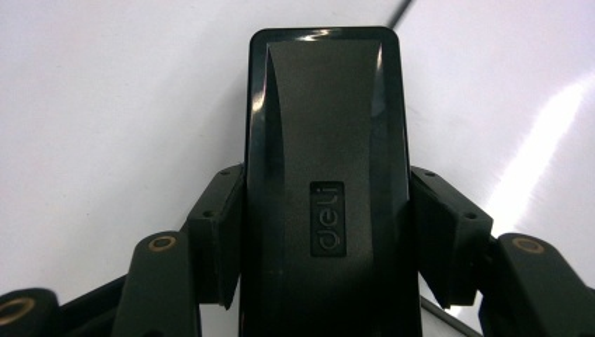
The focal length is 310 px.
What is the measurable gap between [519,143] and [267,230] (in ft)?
0.345

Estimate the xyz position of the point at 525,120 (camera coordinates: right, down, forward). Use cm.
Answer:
(9.0, -1.9, 11.9)

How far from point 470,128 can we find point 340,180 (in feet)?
0.238

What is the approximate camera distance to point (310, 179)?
0.081 metres

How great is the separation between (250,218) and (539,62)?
5.20 inches

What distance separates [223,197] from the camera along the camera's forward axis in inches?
2.96

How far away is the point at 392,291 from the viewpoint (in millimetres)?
73

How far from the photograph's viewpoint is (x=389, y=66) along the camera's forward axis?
0.089 metres

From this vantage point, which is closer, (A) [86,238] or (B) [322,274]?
(B) [322,274]

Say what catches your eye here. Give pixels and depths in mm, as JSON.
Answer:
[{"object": "block", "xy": [326, 174], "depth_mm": 81}, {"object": "white table", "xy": [105, 106], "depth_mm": 141}]

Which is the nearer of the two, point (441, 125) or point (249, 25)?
point (441, 125)

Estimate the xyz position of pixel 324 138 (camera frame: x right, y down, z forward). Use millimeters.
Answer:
(7, -8, 84)

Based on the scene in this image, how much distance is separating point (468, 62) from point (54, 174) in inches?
7.39

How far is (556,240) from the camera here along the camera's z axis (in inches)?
4.29

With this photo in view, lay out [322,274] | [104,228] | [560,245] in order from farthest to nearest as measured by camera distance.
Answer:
[104,228]
[560,245]
[322,274]

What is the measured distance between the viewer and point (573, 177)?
0.113m

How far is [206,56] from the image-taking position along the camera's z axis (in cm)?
14.1

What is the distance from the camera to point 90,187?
134 millimetres
